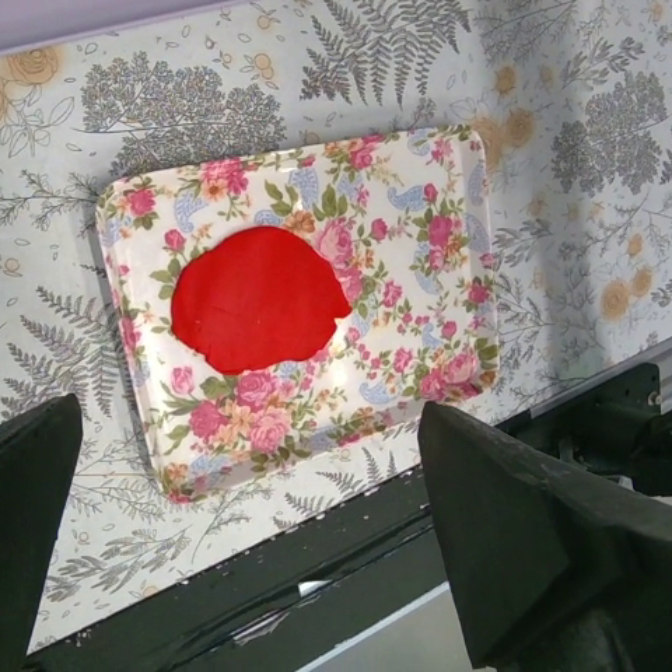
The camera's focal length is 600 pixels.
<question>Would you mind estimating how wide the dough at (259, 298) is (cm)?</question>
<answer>Roughly 11.4 centimeters.</answer>
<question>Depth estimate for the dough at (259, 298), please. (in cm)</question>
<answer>Roughly 40.7 centimeters.</answer>
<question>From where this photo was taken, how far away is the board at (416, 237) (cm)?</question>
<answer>Roughly 45.6 centimeters.</answer>
